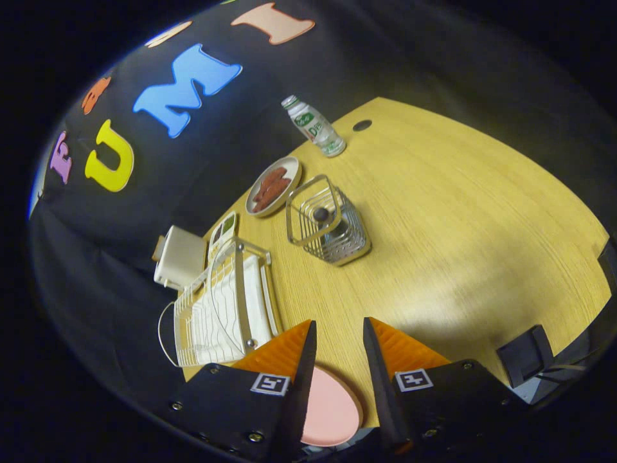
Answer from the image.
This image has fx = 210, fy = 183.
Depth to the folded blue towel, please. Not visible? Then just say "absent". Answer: absent
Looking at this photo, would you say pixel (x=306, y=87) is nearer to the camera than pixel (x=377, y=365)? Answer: No
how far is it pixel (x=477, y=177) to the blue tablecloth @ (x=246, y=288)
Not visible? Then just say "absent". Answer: absent
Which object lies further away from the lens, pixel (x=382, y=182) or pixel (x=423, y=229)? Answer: That would be pixel (x=382, y=182).
